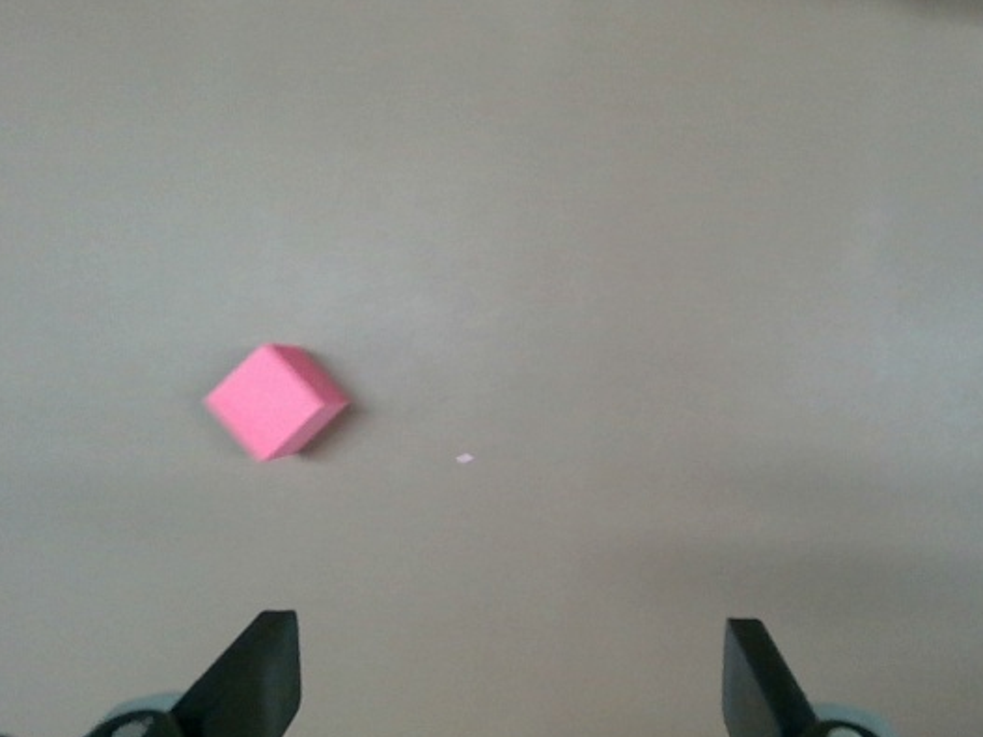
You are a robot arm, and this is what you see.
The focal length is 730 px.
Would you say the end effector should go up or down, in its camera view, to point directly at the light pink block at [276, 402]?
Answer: up
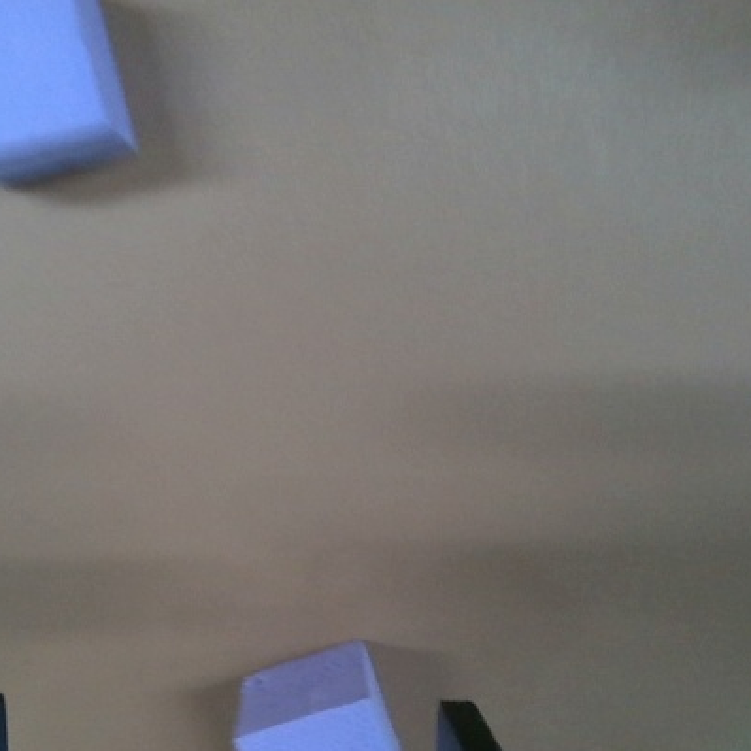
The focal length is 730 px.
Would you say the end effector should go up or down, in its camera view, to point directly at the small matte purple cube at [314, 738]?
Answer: down
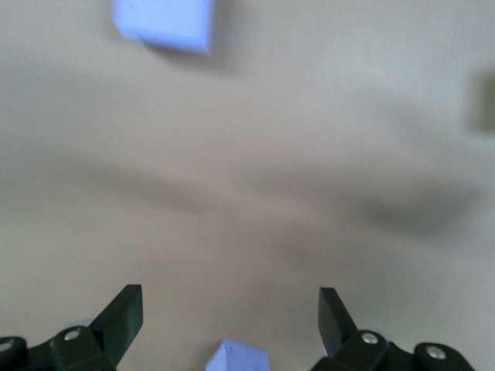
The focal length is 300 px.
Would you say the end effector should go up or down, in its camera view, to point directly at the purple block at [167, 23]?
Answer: up
